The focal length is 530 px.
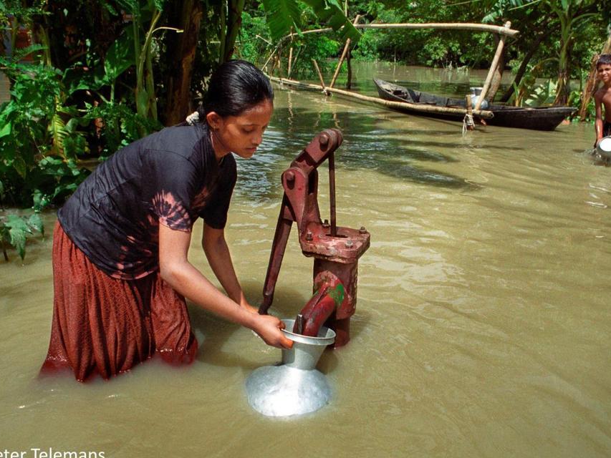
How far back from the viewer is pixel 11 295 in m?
2.74

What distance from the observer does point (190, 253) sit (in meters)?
3.38

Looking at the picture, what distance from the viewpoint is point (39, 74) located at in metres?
3.28

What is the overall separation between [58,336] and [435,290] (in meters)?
1.91

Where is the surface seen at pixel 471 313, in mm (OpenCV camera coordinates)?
(848, 429, 2689)

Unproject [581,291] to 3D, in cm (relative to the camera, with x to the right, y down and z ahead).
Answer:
(154, 35, 293)

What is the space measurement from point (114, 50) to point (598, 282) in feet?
12.0

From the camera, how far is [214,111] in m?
1.68

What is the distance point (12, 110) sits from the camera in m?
3.22

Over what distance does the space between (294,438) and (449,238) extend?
230 cm

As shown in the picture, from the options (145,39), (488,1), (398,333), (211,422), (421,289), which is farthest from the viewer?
(488,1)

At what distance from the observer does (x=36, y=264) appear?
10.2 feet

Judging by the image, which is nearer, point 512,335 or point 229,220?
point 512,335

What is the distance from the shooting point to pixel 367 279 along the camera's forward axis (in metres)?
3.05

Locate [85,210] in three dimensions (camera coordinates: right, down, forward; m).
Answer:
(-0.77, -0.06, 1.85)

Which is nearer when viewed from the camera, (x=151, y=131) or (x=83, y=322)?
(x=83, y=322)

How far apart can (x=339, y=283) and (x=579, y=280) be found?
1.83 meters

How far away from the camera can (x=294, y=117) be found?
9.08 m

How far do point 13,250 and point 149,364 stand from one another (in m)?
1.73

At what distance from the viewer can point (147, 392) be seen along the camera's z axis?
1.96m

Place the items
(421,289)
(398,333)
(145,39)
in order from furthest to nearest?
(145,39)
(421,289)
(398,333)

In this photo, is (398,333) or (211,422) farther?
(398,333)

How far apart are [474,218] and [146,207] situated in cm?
299
